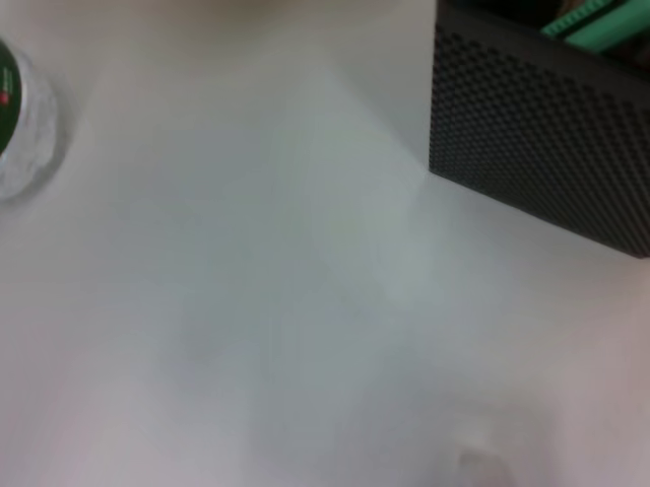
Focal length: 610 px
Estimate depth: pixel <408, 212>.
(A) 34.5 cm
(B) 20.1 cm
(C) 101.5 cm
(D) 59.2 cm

B

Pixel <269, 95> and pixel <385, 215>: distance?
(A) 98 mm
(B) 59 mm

B

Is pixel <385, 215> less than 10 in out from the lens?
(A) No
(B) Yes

B

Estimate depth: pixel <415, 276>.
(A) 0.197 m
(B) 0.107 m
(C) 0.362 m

A

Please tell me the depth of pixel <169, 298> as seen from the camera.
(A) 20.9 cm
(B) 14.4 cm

A

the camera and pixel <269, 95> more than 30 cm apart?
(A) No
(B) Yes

A

